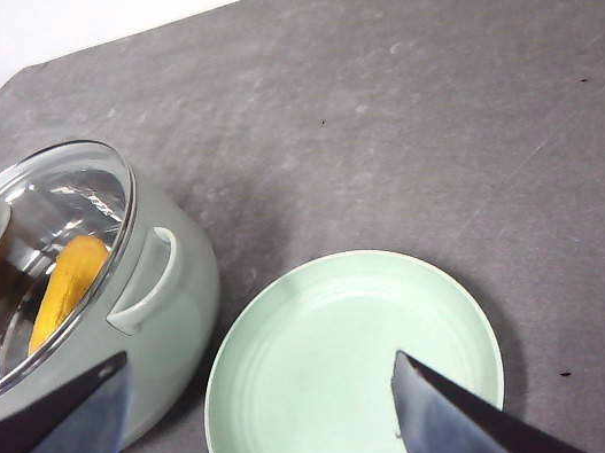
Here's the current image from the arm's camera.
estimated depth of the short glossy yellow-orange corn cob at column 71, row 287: 0.426 m
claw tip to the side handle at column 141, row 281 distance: 0.226 m
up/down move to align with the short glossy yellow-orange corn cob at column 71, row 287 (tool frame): 0.099 m down
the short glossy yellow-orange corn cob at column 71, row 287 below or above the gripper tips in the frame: above
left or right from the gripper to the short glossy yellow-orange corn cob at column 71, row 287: left
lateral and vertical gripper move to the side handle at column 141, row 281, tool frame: 0.080 m left, 0.063 m down
